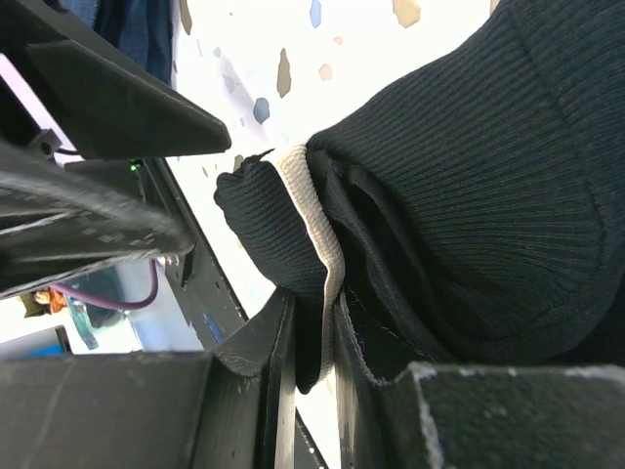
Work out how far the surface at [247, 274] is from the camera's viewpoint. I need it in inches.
9.7 inches
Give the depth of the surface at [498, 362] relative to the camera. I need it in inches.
3.9 inches
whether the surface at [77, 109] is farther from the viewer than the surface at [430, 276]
Yes
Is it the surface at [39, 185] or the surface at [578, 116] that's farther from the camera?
The surface at [39, 185]
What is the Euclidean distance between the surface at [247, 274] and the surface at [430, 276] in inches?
6.0 inches
